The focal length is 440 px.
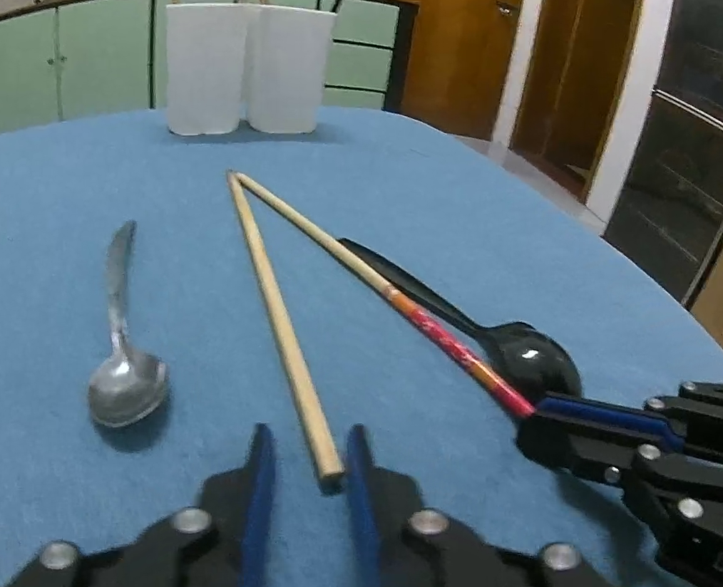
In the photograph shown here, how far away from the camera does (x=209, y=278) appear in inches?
7.43

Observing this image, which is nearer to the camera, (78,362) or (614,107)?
(78,362)

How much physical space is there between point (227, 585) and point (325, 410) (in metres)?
0.082

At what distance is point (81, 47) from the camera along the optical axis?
4.937 feet

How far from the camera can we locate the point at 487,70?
2.660 metres

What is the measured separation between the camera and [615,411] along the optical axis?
0.128 meters

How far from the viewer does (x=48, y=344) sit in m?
0.138

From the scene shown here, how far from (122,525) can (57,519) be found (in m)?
0.021

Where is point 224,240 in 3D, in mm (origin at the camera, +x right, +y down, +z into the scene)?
(-70, -28, 217)

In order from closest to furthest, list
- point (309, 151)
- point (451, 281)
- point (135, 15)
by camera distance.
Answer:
point (451, 281) < point (309, 151) < point (135, 15)

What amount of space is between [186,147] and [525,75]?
2921mm

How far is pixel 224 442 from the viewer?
12.3cm

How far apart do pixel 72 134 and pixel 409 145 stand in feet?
1.132

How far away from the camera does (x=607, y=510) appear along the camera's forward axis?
123 mm

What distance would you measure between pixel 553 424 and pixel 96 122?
49.4 cm

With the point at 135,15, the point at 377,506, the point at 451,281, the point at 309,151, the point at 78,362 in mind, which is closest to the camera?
the point at 377,506

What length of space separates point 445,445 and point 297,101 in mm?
351

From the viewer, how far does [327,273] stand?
207 mm

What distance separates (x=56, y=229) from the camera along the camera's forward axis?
8.09 inches

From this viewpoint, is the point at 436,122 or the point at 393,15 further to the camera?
the point at 436,122

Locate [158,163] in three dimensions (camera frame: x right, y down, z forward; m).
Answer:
(-0.151, -0.103, 0.298)

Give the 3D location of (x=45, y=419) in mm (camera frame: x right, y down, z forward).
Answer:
(-103, 39, 112)

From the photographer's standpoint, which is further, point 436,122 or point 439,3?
point 436,122
